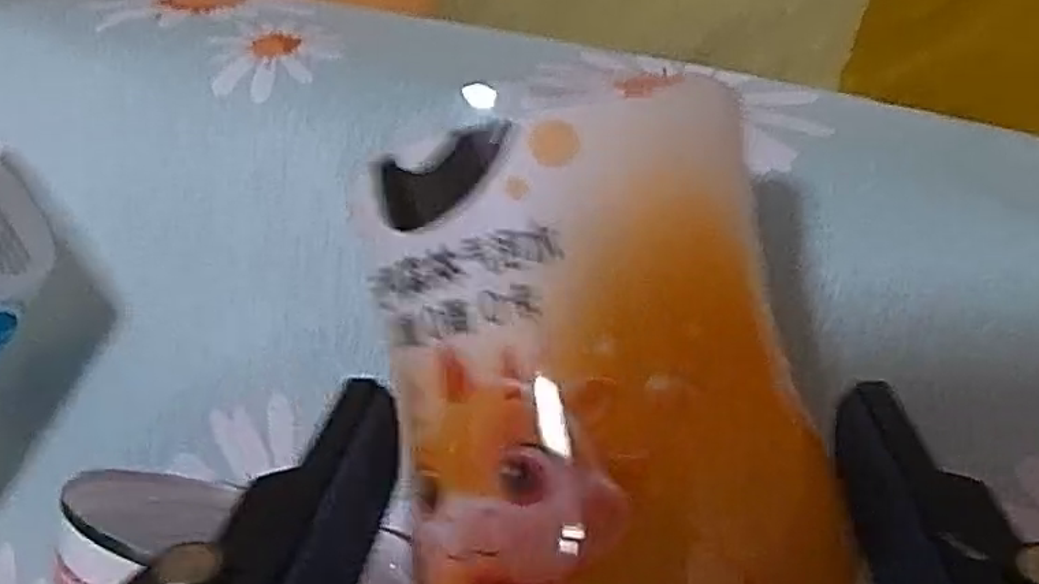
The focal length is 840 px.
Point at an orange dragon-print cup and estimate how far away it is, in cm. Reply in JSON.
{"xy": [635, 540], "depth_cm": 8.4}
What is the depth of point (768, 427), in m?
0.094
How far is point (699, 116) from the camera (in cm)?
10.3
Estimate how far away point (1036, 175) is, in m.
0.159
